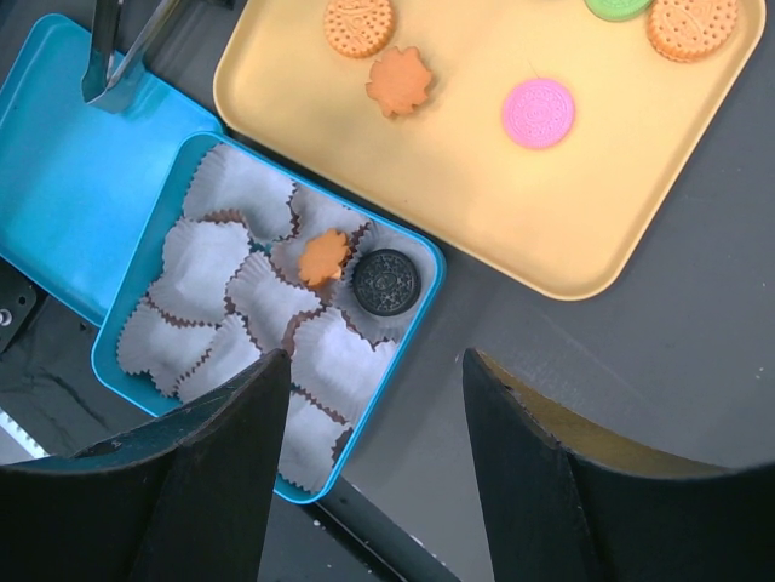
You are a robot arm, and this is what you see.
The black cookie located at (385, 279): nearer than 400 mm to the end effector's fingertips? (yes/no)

Yes.

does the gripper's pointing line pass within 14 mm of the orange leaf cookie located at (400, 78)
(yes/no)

No.

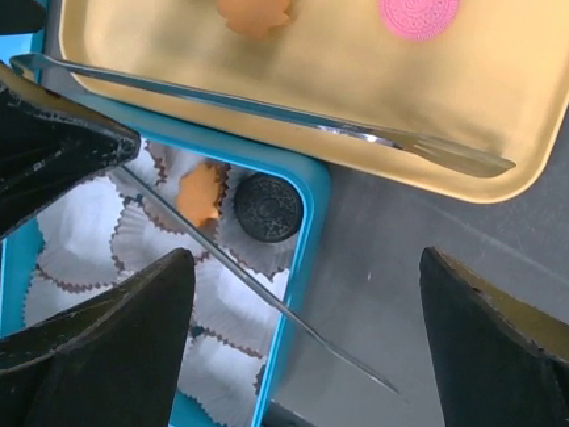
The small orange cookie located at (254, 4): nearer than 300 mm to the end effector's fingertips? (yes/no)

Yes.

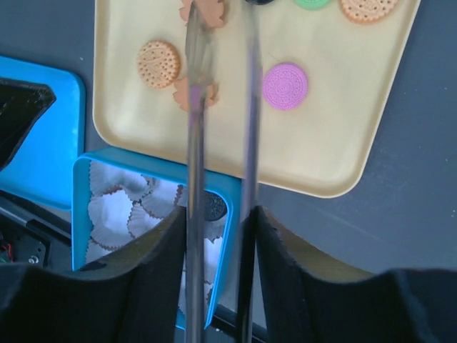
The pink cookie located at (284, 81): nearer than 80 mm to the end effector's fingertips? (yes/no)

No.

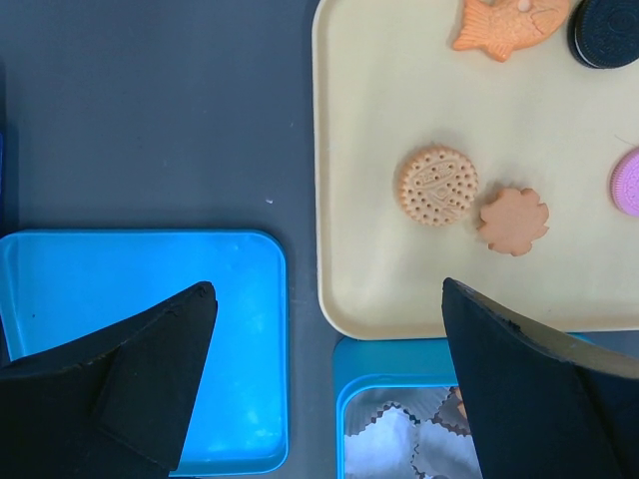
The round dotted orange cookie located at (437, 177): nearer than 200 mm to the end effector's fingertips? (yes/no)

Yes.

